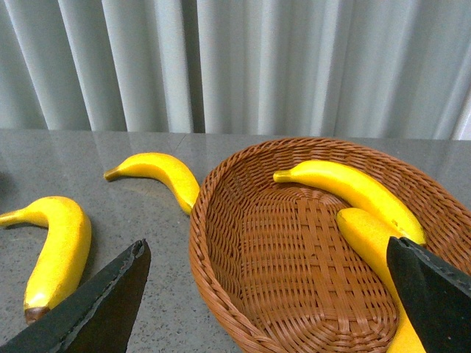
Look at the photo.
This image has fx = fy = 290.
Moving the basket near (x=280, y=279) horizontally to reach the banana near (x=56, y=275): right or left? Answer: left
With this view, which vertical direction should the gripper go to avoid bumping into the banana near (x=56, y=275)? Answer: up
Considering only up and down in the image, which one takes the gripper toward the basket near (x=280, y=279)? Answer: down
